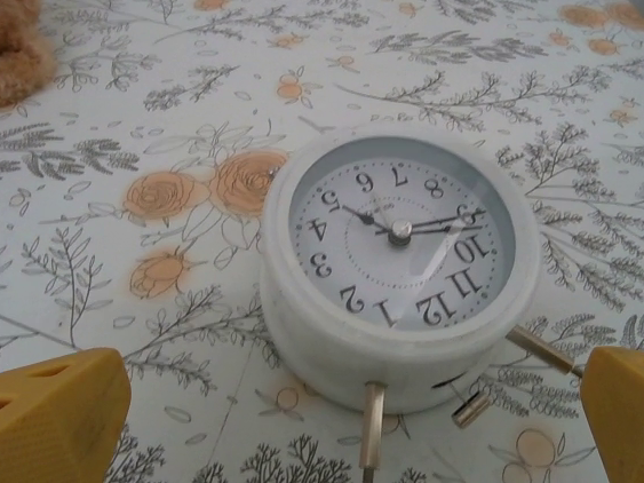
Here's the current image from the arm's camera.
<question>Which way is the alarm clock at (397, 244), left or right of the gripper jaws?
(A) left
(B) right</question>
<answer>(B) right</answer>
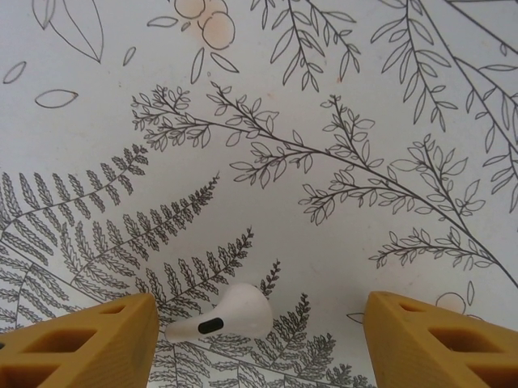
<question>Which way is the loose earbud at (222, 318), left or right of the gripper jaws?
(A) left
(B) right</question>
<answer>(A) left</answer>
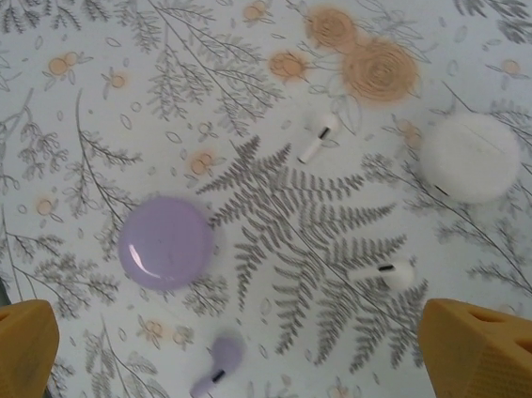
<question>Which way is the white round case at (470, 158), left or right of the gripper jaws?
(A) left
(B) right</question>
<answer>(B) right</answer>
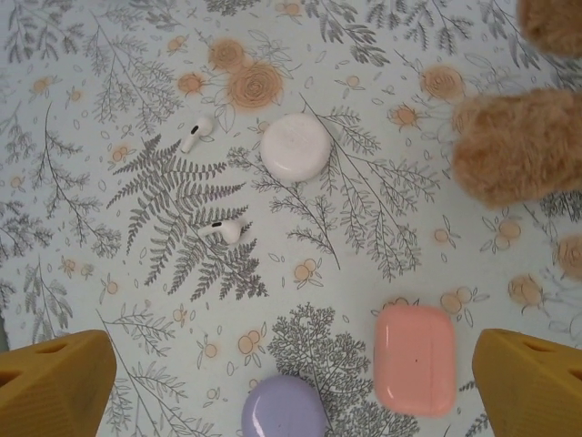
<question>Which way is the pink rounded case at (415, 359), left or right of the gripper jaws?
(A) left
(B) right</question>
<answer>(B) right</answer>
